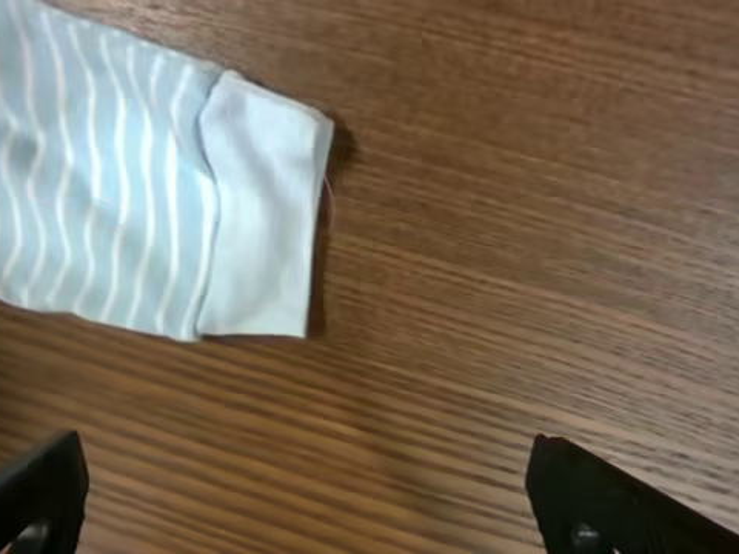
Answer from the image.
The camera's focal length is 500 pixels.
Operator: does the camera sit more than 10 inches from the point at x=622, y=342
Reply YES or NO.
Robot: NO
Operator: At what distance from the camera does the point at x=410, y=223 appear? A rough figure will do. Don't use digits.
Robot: Six inches
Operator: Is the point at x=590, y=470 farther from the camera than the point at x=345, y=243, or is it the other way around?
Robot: The point at x=345, y=243
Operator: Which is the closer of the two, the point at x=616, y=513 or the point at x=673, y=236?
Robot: The point at x=616, y=513
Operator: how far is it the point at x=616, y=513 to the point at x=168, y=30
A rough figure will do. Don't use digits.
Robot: Six inches
